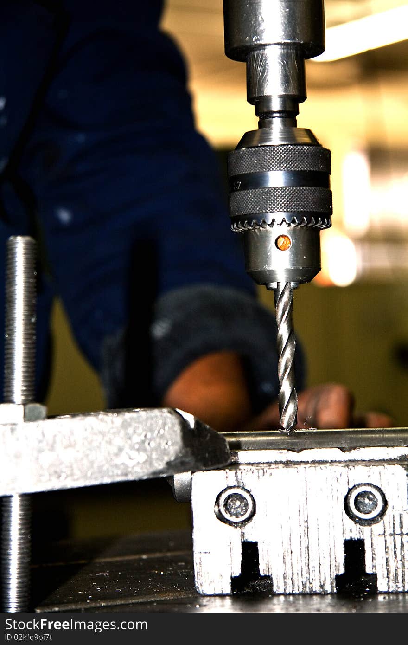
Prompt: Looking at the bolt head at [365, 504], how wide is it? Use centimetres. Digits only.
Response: 2

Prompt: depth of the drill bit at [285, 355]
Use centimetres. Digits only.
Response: 62

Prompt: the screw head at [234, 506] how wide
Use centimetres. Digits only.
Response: 2

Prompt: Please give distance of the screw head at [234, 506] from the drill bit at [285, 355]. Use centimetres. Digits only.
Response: 9

